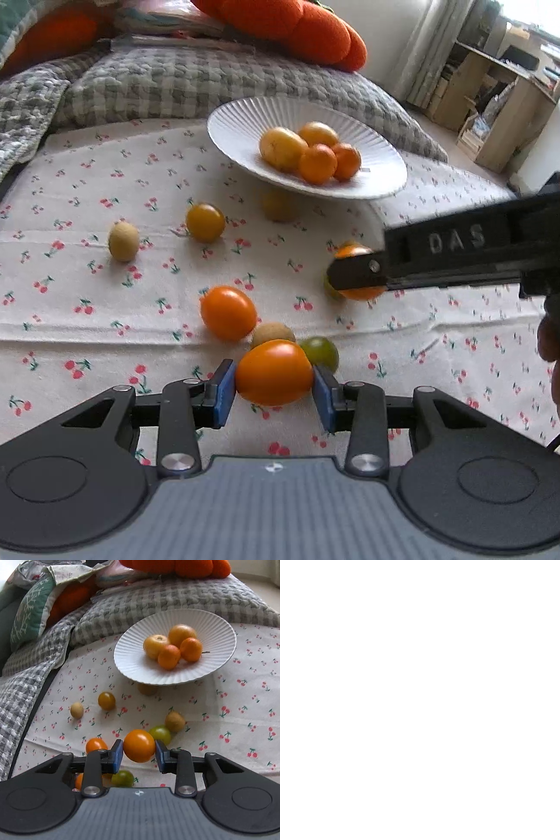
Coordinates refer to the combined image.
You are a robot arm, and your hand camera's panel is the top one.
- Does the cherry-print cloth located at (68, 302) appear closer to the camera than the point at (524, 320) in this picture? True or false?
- True.
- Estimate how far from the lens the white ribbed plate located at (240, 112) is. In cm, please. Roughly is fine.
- 33 centimetres.
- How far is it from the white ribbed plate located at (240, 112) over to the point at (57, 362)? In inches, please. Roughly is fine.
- 12 inches.
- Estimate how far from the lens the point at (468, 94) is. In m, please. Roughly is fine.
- 1.80 metres.
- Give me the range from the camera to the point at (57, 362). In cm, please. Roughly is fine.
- 16 centimetres.
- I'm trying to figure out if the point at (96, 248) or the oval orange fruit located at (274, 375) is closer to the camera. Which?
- The oval orange fruit located at (274, 375).
